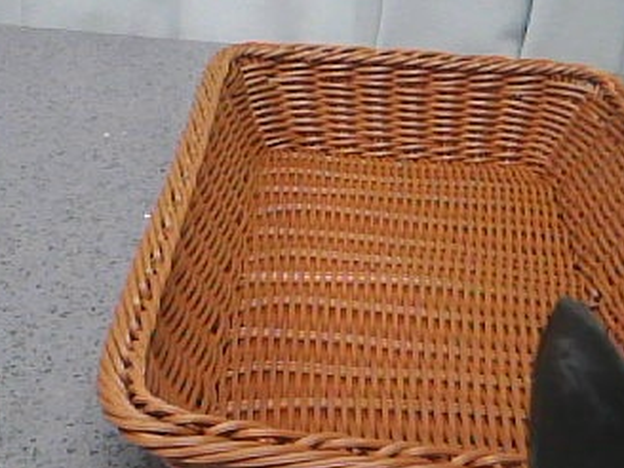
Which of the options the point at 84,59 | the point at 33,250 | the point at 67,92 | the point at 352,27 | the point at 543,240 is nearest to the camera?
the point at 33,250

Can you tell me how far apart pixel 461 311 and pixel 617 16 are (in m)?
0.388

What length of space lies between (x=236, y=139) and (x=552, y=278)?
185 millimetres

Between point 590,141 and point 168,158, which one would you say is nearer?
point 590,141

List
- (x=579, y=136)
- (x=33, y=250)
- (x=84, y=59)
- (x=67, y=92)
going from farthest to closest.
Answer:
(x=84, y=59) > (x=67, y=92) > (x=579, y=136) > (x=33, y=250)

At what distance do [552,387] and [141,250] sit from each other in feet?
0.896

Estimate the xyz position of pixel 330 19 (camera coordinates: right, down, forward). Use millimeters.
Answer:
(14, -172, 742)

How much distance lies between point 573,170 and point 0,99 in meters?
0.374

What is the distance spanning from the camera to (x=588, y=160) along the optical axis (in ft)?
1.718

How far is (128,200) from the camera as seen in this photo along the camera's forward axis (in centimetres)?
52.2

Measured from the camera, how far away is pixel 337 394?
387mm

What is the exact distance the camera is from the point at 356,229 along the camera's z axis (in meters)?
0.500

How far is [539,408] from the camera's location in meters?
0.111

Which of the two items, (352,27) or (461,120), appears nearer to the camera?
(461,120)

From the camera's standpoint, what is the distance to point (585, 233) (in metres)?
0.492

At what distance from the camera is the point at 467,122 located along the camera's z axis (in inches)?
22.25

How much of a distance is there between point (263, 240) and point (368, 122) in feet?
0.411

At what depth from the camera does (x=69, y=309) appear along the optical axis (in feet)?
1.423

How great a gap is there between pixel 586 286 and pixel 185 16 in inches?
16.32

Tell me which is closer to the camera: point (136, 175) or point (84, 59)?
point (136, 175)

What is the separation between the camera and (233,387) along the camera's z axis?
384mm

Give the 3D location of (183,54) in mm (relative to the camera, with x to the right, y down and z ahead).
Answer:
(-100, -141, 722)

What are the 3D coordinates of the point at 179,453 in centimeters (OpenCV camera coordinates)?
(-3.9, 6.4, 27.4)
